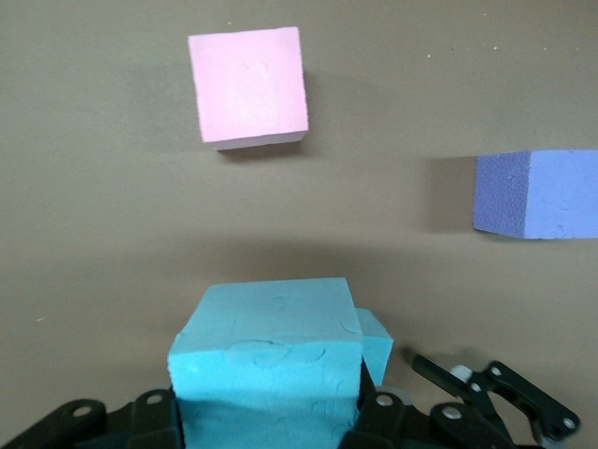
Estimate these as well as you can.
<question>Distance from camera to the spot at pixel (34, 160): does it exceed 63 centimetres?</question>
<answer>nope</answer>
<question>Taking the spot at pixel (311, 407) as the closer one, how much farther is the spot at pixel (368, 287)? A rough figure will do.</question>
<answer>18 centimetres</answer>
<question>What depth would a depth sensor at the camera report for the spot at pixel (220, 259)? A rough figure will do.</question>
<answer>28 centimetres</answer>
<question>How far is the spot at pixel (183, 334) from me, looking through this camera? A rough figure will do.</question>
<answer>12 centimetres</answer>
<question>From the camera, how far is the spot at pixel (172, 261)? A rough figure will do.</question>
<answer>27 centimetres</answer>
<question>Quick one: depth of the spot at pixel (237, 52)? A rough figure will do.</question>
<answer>21 centimetres</answer>
